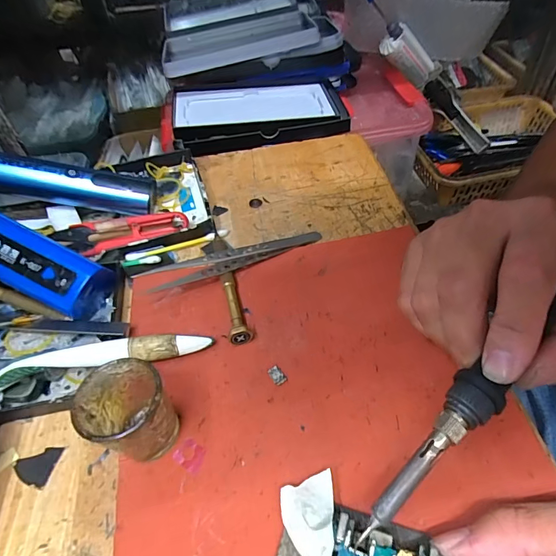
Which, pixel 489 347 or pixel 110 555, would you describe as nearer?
pixel 489 347

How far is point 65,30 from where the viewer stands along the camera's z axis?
0.658 meters

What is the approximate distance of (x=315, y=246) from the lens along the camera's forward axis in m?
0.288

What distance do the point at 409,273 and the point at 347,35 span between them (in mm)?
469

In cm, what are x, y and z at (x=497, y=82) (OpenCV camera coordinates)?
(39.6, -35.2, 67.5)

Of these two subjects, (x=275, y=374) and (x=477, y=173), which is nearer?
(x=275, y=374)

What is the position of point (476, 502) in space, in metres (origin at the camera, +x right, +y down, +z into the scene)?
(0.092, 0.103, 0.175)

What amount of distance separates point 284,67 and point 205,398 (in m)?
0.393

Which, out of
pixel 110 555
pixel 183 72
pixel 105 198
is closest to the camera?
pixel 110 555

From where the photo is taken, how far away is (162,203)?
0.336 m

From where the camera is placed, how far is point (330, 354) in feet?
0.754

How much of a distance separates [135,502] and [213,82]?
1.374 ft

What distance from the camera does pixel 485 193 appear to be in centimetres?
54.5

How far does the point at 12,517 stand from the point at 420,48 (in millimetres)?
626

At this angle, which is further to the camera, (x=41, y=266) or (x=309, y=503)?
(x=41, y=266)

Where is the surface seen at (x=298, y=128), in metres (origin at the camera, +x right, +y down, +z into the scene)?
(0.023, -0.156, 0.408)

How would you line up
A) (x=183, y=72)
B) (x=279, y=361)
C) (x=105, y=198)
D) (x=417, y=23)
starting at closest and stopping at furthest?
(x=279, y=361)
(x=105, y=198)
(x=183, y=72)
(x=417, y=23)

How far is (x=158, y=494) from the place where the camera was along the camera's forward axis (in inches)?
7.58

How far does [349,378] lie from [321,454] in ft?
0.141

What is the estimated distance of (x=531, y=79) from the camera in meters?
0.628

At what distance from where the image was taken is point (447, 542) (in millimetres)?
153

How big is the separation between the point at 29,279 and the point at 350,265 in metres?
0.197

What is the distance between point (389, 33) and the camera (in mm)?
487
